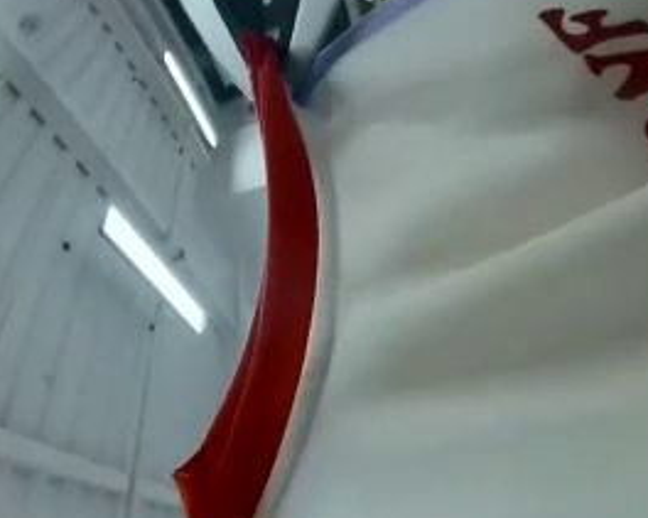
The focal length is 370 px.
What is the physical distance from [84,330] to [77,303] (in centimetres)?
17.6

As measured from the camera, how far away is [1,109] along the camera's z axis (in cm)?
163.4

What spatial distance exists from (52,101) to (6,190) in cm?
73.5

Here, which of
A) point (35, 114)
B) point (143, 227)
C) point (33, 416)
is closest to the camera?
point (33, 416)

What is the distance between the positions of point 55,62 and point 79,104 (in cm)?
37.9

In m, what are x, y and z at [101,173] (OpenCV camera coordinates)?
(-1.522, -0.696, 2.381)

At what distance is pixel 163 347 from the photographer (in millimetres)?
2766

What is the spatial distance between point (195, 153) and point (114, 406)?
3.666 meters

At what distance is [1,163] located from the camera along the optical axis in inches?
61.11

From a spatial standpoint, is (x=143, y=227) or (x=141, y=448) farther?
(x=143, y=227)

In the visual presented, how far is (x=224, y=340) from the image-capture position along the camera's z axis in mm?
4146

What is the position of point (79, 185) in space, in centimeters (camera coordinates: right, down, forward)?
(-161.2, -59.6, 222.5)

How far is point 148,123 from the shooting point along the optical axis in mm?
3666

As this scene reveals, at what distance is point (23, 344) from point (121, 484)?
3.202 feet

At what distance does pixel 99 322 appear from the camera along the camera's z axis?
2035 mm

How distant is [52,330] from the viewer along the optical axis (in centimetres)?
161.7

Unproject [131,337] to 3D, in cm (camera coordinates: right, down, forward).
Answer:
(-134.3, 52.7, 234.6)

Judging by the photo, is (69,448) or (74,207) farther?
(74,207)

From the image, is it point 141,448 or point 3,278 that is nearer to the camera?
point 3,278

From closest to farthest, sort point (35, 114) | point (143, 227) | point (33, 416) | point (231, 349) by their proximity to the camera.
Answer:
point (33, 416) < point (35, 114) < point (143, 227) < point (231, 349)

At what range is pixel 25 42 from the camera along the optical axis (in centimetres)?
198.7

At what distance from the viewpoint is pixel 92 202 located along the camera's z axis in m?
2.314

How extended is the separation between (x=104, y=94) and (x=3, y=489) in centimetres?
322.9
